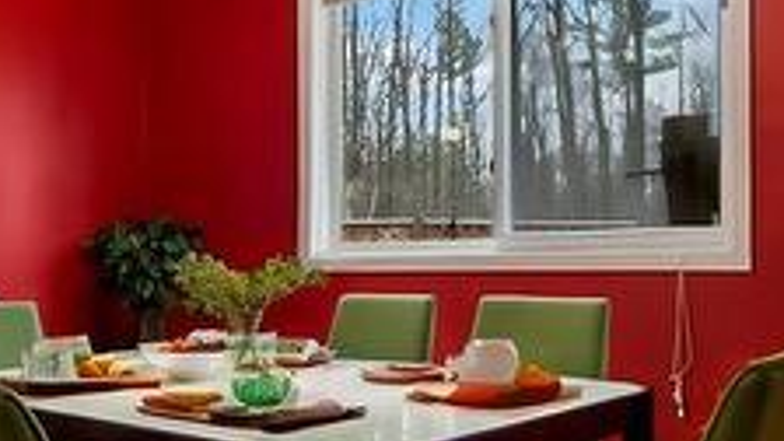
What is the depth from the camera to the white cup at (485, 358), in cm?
212.3
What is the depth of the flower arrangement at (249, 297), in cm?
227.3
